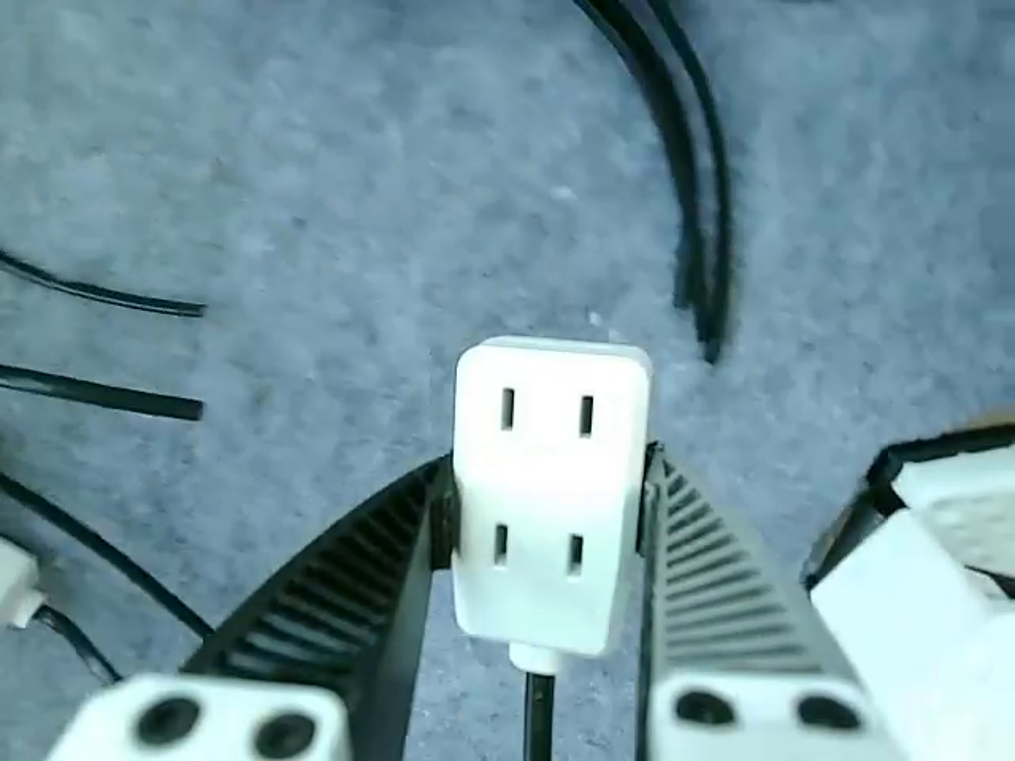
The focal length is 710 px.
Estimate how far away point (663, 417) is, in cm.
21.8
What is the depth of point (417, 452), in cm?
22.7
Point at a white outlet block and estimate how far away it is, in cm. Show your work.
Location: (551, 395)
Opposite edges: (462, 500), (637, 512)
Span in the image = √((637 - 462)² + (512 - 500)²) = 175 px
Actual span ≈ 3.0 cm
Distance = focal length × actual span / span in the image = 710 × 3.0 / 175 = 12.2 cm
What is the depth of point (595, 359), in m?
0.114
